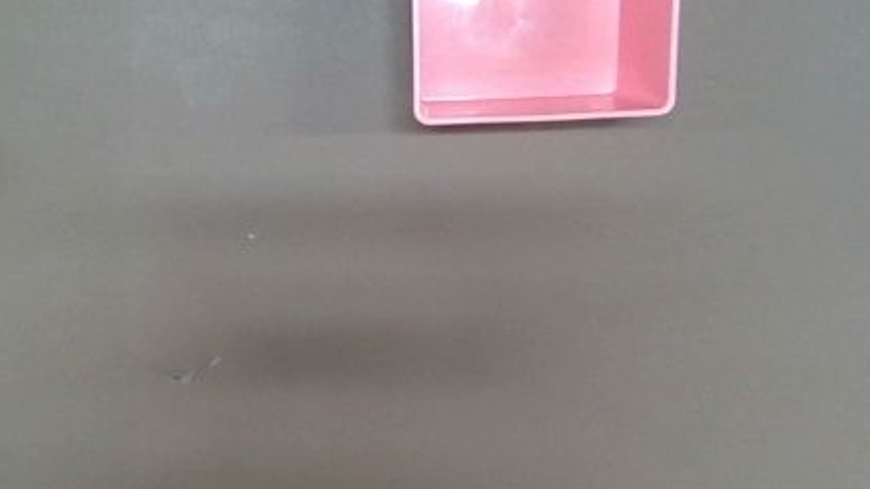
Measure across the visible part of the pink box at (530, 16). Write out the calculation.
True size ~ 15.3 cm
Edge pixels: (411, 20), (678, 12)
Apparent size = sqrt((678 - 411)**2 + (20 - 12)**2) = 267 px
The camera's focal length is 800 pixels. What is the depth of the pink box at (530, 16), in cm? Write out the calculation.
Depth = focal length * true size / apparent size = 800 * 15.3 / 267 = 45.8 cm
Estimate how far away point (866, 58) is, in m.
0.50
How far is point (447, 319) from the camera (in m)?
0.54
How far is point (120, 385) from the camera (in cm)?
55.1
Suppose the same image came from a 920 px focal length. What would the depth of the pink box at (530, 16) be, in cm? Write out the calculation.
Depth = focal length * true size / apparent size = 920 * 15.3 / 267 = 52.7 cm
